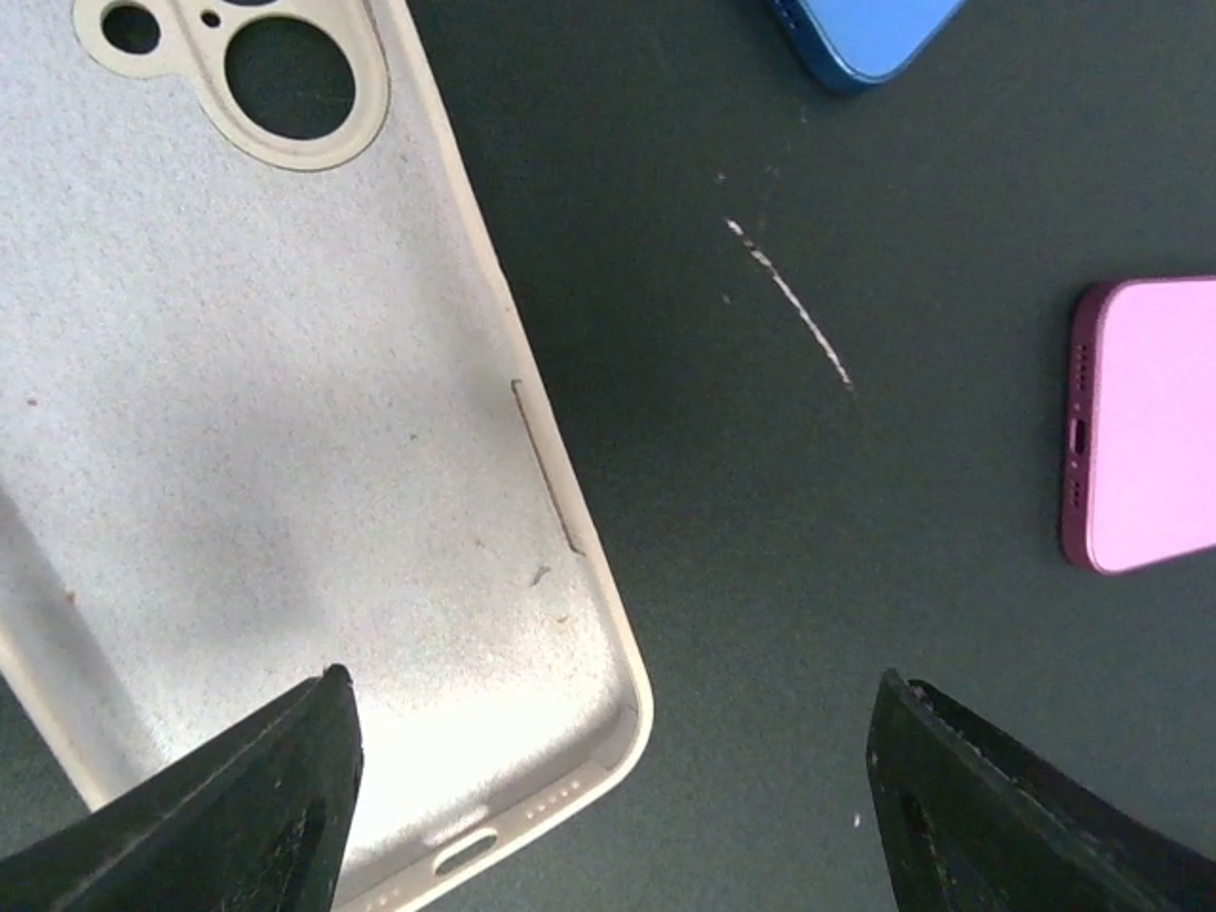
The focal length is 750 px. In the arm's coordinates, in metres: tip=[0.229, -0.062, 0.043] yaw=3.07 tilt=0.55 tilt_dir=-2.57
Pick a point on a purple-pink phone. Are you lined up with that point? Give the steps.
Purple-pink phone: at (1142, 379)
Going straight down, the gripper lands at: (523, 630)
Offset right in the picture ≈ 0.150 m
Offset up in the picture ≈ 0.043 m
Picture right, in the arm's axes = (cos(yaw), sin(yaw)) = (cos(3.07), sin(3.07)) = (-0.997, 0.072)
Picture up, in the arm's axes = (-sin(yaw), cos(yaw)) = (-0.072, -0.997)
Move = offset right * picture right + offset up * picture up = 0.150 * (-0.997, 0.072) + 0.043 * (-0.072, -0.997) = (-0.153, -0.032) m
Target = tip + move = (0.229, -0.062) + (-0.153, -0.032) = (0.076, -0.094) m
Distance to move = sqrt((-0.153)^2 + (-0.032)^2) = 0.156 m
Lined up (within 0.02 m)? 0.156 >= 0.02, so no
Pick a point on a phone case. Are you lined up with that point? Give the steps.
Phone case: at (285, 464)
Going straight down, the gripper lands at: (523, 630)
Offset right in the picture ≈ -0.036 m
Offset up in the picture ≈ 0.030 m
Picture right, in the arm's axes = (cos(yaw), sin(yaw)) = (cos(3.07), sin(3.07)) = (-0.997, 0.072)
Picture up, in the arm's axes = (-sin(yaw), cos(yaw)) = (-0.072, -0.997)
Move = offset right * picture right + offset up * picture up = -0.036 * (-0.997, 0.072) + 0.030 * (-0.072, -0.997) = (0.034, -0.033) m
Target = tip + move = (0.229, -0.062) + (0.034, -0.033) = (0.263, -0.095) m
Distance to move = sqrt(0.034^2 + (-0.033)^2) = 0.047 m
Lined up (within 0.02 m)? 0.047 >= 0.02, so no
